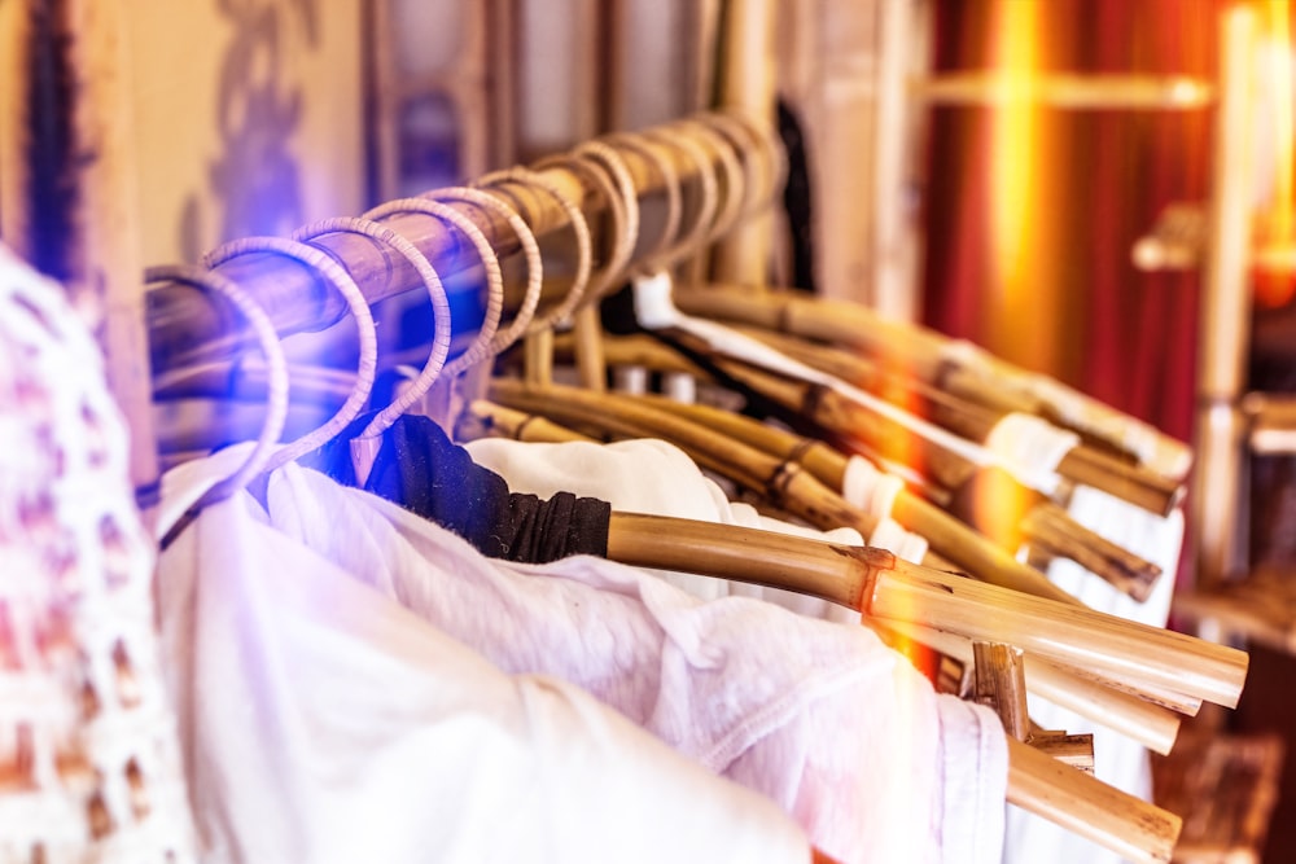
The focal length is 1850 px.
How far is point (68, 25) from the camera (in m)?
0.472
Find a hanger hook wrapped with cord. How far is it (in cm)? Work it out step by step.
Location: (271, 365)
Edges: (217, 272), (261, 469)
Apparent span = sqrt((261 - 217)^2 + (469 - 272)^2) = 202 px
True span: about 5.7 cm
Depth = focal length * true span / apparent span = 1850 * 5.7 / 202 = 52.2 cm
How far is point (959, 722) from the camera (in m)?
0.567
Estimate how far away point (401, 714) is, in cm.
51.5
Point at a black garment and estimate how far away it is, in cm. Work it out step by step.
Location: (469, 495)
Edges: (329, 443), (607, 549)
Apparent span = sqrt((607 - 329)^2 + (549 - 443)^2) = 298 px
True span: about 9.8 cm
Depth = focal length * true span / apparent span = 1850 * 9.8 / 298 = 60.8 cm
